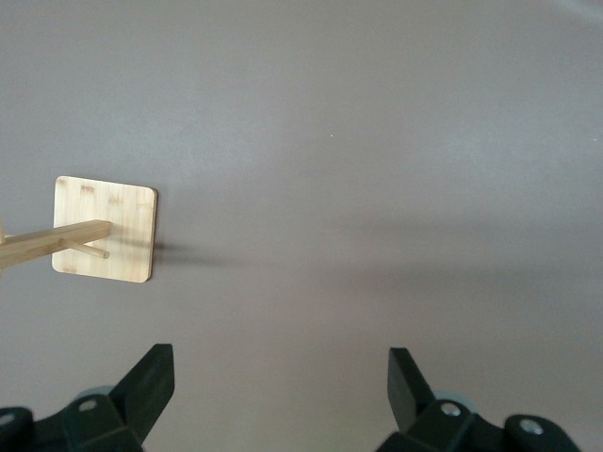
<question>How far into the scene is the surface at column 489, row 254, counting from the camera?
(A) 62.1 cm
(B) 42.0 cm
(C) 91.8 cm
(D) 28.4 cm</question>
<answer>(A)</answer>
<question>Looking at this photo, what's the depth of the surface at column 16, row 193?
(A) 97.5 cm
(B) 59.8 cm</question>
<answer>(B)</answer>
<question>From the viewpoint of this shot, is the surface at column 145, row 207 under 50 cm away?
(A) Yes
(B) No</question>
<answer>(B)</answer>
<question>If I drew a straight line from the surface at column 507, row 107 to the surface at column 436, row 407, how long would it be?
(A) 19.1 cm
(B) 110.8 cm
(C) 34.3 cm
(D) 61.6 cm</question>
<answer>(D)</answer>
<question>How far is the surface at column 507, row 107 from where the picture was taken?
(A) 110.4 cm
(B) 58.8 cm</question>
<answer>(B)</answer>
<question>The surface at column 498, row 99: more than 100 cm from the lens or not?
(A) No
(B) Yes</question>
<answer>(A)</answer>
